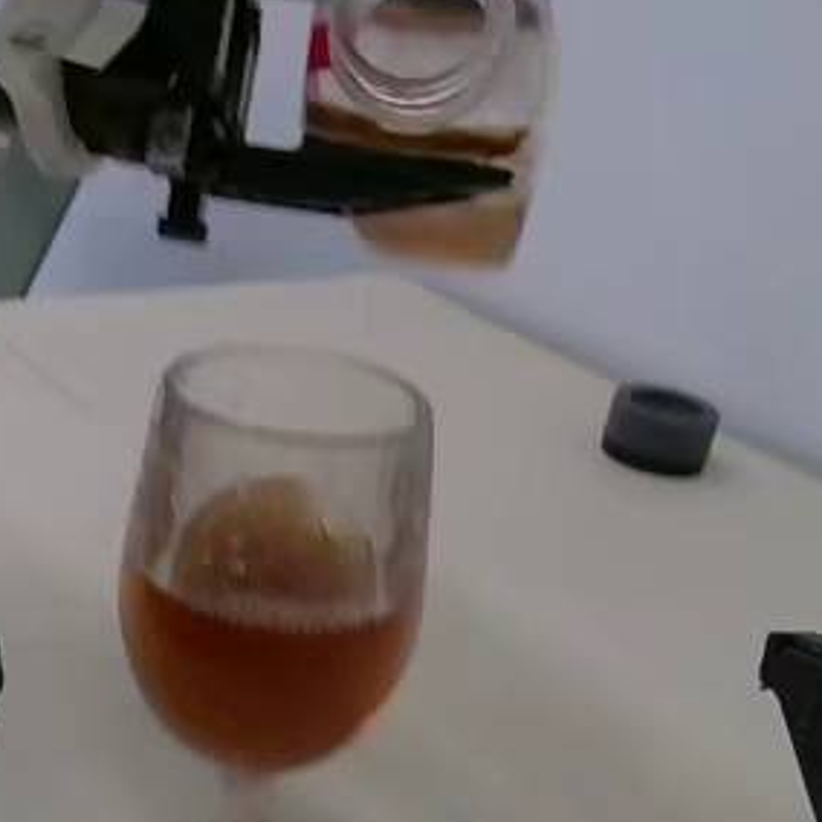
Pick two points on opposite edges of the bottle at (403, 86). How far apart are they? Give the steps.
Actual size ≈ 5.7 cm
Edge pixels: (308, 72), (545, 109)
Size in the image = sqrt((545 - 308)^2 + (109 - 72)^2) = 240 px
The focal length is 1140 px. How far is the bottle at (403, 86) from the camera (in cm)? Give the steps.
Distance = focal length * actual size / size in the image = 1140 * 5.7 / 240 = 27.1 cm
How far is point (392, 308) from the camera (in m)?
0.880
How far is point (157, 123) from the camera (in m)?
0.271
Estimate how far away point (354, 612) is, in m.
0.235
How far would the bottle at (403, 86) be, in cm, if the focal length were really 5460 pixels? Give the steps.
Distance = focal length * actual size / size in the image = 5460 * 5.7 / 240 = 129.7 cm
